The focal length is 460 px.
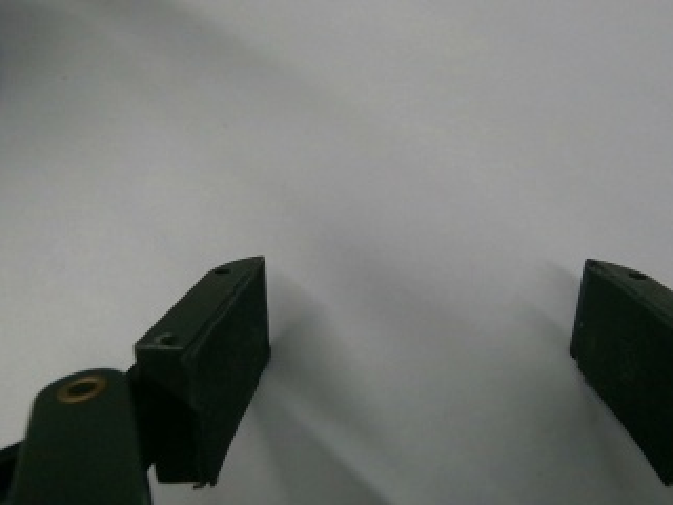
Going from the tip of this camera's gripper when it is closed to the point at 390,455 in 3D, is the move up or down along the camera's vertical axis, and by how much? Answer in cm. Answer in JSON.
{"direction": "down", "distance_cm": 3.5}

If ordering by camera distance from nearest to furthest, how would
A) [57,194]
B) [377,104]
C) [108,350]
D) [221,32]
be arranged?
[108,350] < [57,194] < [377,104] < [221,32]

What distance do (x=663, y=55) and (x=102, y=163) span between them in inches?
7.14

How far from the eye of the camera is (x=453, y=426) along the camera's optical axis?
92 millimetres

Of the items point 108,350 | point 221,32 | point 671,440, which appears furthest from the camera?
point 221,32

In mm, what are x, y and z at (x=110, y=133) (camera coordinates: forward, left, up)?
(146, 69, 36)

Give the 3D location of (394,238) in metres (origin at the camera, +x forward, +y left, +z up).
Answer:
(0.117, -0.015, 0.004)

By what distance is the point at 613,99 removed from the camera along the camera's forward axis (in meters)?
0.139

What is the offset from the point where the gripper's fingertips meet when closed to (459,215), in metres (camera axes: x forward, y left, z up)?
(0.011, -0.015, 0.016)

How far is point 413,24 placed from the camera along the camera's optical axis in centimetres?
16.2

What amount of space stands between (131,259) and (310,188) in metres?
0.049

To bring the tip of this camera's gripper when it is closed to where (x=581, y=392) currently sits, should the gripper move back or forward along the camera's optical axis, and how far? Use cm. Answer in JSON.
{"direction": "back", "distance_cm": 2.2}

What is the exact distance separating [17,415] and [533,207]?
119 mm

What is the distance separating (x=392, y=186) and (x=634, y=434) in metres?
0.083

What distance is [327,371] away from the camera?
0.339 feet

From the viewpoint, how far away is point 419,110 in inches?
5.58

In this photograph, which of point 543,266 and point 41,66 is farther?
point 41,66

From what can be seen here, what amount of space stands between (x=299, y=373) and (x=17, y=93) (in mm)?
136

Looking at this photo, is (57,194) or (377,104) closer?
(57,194)

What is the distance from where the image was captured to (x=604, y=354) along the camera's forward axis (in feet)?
0.250

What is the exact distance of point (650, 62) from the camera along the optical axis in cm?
14.4

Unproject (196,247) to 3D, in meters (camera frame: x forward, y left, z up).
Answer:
(0.106, 0.031, 0.001)

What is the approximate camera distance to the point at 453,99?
14.3 centimetres

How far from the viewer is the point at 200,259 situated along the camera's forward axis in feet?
0.341

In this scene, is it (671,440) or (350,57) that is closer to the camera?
(671,440)

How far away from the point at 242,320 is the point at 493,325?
0.169ft

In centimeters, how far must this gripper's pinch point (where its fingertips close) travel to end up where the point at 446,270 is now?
0.9
